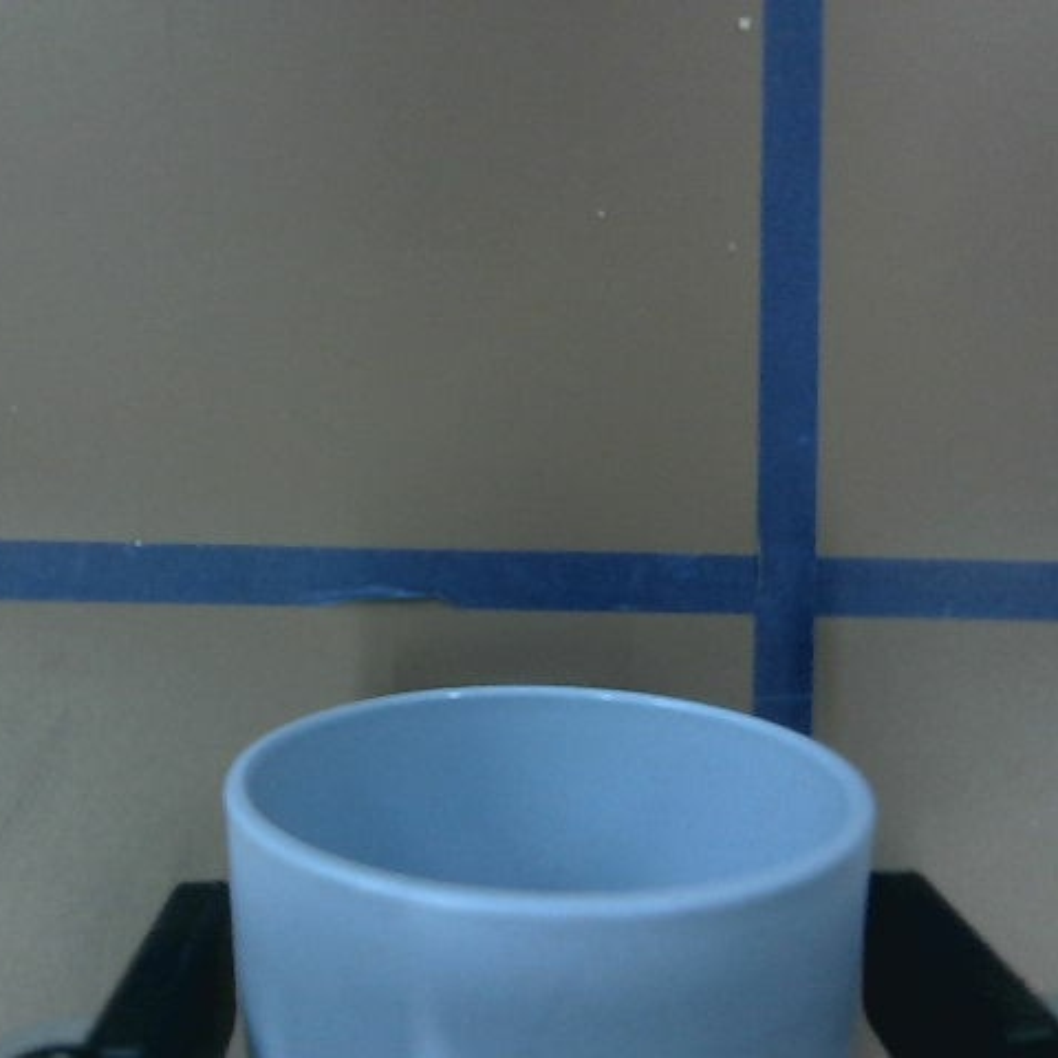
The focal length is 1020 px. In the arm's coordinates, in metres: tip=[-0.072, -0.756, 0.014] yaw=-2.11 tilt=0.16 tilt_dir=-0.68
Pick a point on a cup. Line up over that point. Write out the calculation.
Cup: at (483, 871)
Where the gripper would land: (541, 900)
Gap right in the image ~ -0.009 m
Gap up in the image ~ 0.006 m
Image right, in the arm's axes = (cos(yaw), sin(yaw)) = (cos(-2.11), sin(-2.11)) = (-0.513, -0.858)
Image up, in the arm's axes = (-sin(yaw), cos(yaw)) = (0.858, -0.513)
Move = gap right * image right + gap up * image up = -0.009 * (-0.513, -0.858) + 0.006 * (0.858, -0.513) = (0.010, 0.005) m
Goal = tip + move = (-0.072, -0.756) + (0.010, 0.005) = (-0.062, -0.751) m
Length of the move = sqrt(0.010**2 + 0.005**2) = 0.011 m
Lined up before the move (within 0.02 m)? 0.011 < 0.02, so yes
